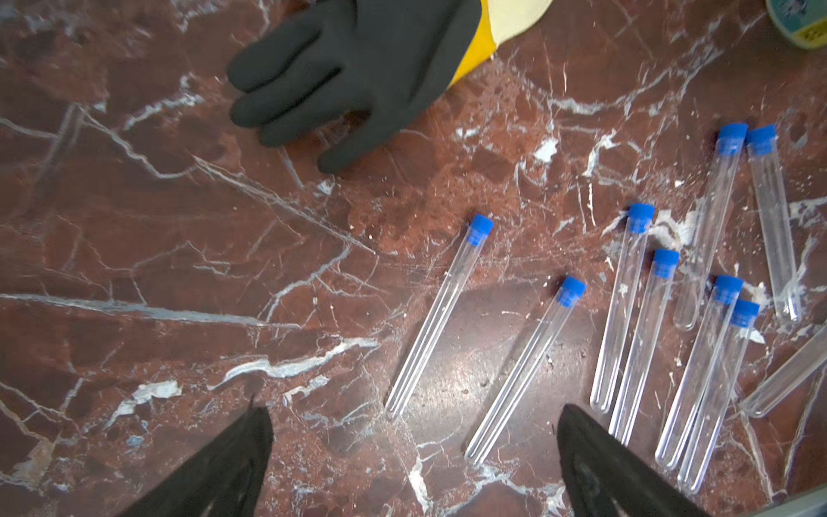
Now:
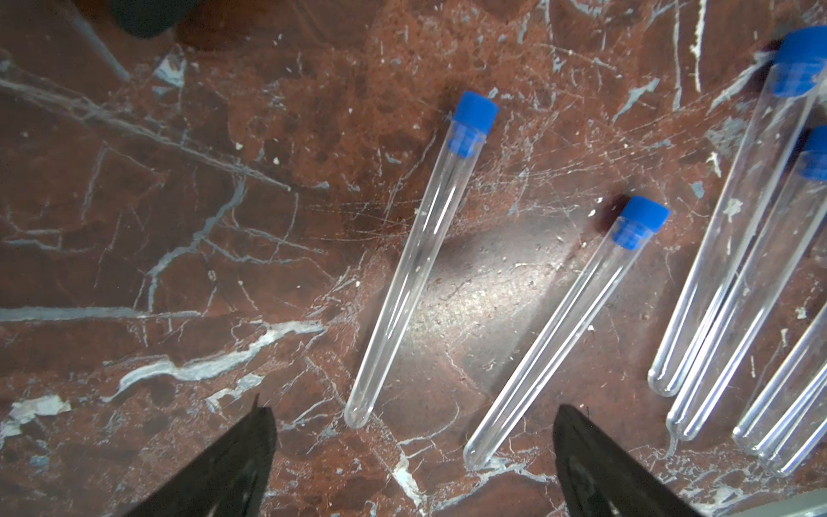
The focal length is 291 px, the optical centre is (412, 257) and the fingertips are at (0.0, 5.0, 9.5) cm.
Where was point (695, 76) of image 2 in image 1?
[591, 218]
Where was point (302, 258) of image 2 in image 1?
[373, 295]
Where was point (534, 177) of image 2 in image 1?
[512, 261]
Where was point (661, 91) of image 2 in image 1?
[576, 223]
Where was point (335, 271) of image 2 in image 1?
[392, 305]
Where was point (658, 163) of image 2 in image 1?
[579, 260]
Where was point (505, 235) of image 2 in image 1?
[495, 292]
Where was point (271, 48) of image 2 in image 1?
[380, 182]
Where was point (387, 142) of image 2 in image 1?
[432, 234]
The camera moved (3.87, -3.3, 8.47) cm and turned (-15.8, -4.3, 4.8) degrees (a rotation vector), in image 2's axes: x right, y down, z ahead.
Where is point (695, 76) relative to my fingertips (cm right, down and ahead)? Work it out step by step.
In image 1: (591, 218)
Lens distortion: small
Corrected for the turn = (591, 218) rotated by (15.8, 4.3, -4.8) degrees = (633, 107)
Disparity in x = 633 - 695 = -62 px
Pixels from centre = 633 - 412 = 221 px
Depth = (focal length * move right - pixels from centre * move ahead) / disparity = (291 * 3.87 - 221 * 8.47) / (-62) = (1126.17 - 1871.87) / (-62) = -745.7 / (-62) = 12.0 cm
Right of the camera ≈ 11.8 cm
Down from the camera ≈ -7.1 cm
From the fingertips = (right, down, depth) - fingertips = (11.8, -7.1, 12.0) - (0.0, 5.0, 9.5) = (11.8, -12.1, 2.5) cm
Is that point where the fingertips would close? no
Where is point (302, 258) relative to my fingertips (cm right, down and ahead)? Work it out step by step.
In image 1: (373, 295)
Lens distortion: small
Corrected for the turn = (373, 295) rotated by (15.8, 4.3, -4.8) degrees = (395, 217)
Disparity in x = 395 - 302 = 93 px
Pixels from centre = 395 - 412 = -17 px
Depth = (focal length * move right - pixels from centre * move ahead) / disparity = (291 * 3.87 - (-17) * 8.47) / 93 = (1126.17 - (-143.99)) / 93 = 1270.16 / 93 = 13.7 cm
Right of the camera = (x - centre x) * depth / focal length = (302 - 412) * 13.7 / 291 = -5.2 cm
Down from the camera = (y - centre y) * depth / focal length = (258 - 257) * 13.7 / 291 = 0.0 cm
From the fingertips = (right, down, depth) - fingertips = (-5.2, 0.0, 13.7) - (0.0, 5.0, 9.5) = (-5.2, -5.0, 4.2) cm
Is that point where the fingertips would close? no
